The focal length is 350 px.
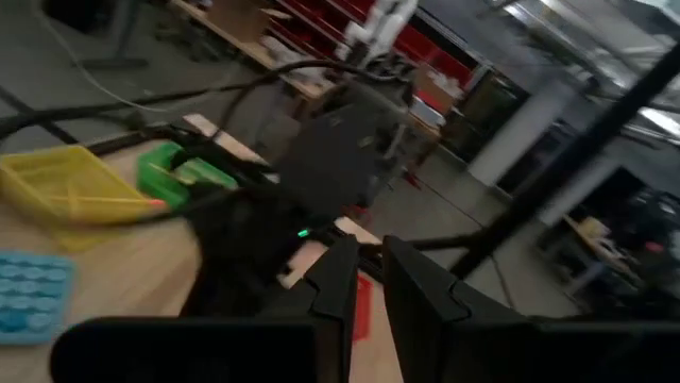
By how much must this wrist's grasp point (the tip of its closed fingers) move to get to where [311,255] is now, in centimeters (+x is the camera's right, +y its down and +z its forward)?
(-7.6, 11.4, 64.4)

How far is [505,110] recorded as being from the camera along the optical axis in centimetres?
519.2

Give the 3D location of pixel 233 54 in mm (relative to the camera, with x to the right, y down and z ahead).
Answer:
(-1331, -1709, 4188)

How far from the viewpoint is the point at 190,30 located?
3.86 m

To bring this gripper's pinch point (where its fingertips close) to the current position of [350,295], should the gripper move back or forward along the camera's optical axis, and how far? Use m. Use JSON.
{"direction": "back", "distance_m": 0.036}

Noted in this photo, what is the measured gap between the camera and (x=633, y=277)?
14.090 ft

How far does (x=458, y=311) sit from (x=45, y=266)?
499 mm

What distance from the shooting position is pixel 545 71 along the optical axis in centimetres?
477.6

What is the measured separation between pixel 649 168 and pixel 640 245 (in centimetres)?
106.0

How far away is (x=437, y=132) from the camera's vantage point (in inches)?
89.20

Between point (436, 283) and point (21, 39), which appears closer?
point (436, 283)

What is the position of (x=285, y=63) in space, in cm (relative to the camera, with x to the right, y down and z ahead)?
(-36.0, -83.2, 217.8)

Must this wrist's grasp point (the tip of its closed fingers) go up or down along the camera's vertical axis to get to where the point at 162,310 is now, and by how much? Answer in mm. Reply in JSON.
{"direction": "down", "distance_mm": 137}

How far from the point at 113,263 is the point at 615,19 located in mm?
4963

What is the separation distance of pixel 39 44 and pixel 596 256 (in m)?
6.22

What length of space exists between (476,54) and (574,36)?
1145 mm

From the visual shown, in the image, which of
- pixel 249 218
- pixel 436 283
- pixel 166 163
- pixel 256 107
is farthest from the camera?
pixel 256 107

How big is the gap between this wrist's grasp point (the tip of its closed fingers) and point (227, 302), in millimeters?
230

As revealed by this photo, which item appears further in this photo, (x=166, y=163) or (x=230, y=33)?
(x=230, y=33)

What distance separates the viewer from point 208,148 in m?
0.83

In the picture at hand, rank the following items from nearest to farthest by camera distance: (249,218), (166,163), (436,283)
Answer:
(436,283)
(249,218)
(166,163)

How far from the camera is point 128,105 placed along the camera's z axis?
2334 millimetres

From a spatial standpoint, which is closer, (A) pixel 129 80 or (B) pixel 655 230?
(A) pixel 129 80

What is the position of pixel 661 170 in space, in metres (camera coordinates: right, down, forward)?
(4.279, -0.321, 4.564)

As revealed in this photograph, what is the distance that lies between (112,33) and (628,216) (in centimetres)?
651.7

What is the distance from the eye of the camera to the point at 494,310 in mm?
62

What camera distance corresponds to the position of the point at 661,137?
455.9 cm
